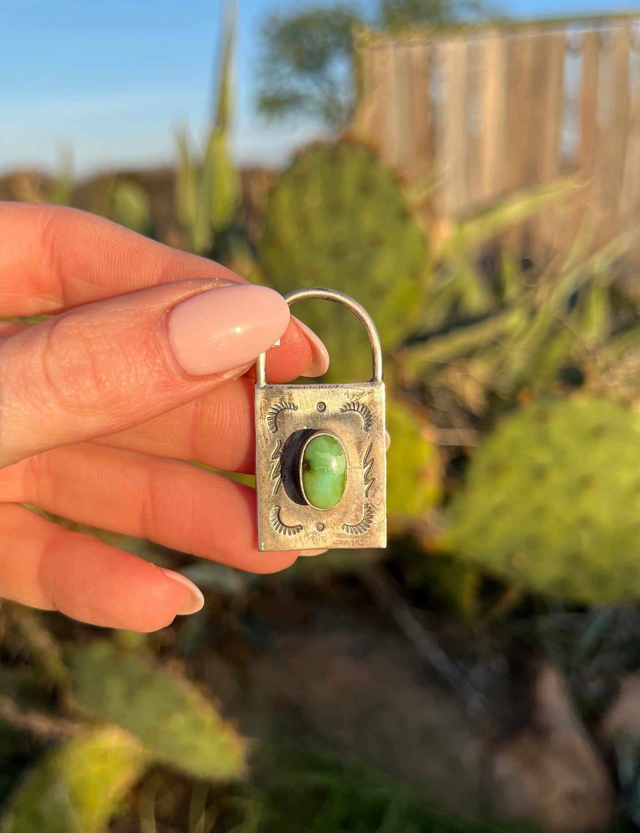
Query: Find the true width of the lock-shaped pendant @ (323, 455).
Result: 2.1 cm.
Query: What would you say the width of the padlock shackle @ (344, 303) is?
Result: 1.9 cm.
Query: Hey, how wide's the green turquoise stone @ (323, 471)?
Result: 0.7 cm.
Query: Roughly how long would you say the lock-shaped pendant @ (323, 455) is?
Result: 4.2 cm.
